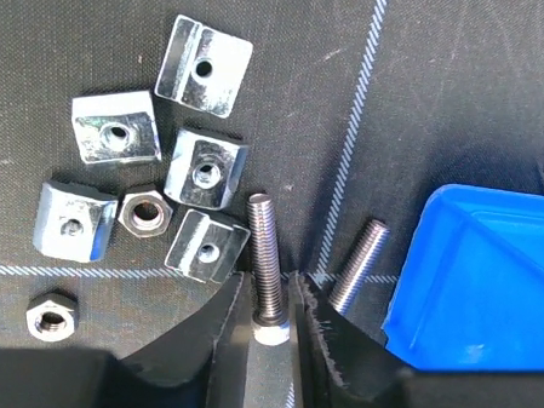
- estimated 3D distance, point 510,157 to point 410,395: 14.0 centimeters
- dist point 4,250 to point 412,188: 12.1 centimeters
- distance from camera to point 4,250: 13.1 centimeters
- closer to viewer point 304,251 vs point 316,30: point 316,30
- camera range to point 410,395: 3.2 centimeters
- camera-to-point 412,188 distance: 14.9 centimeters
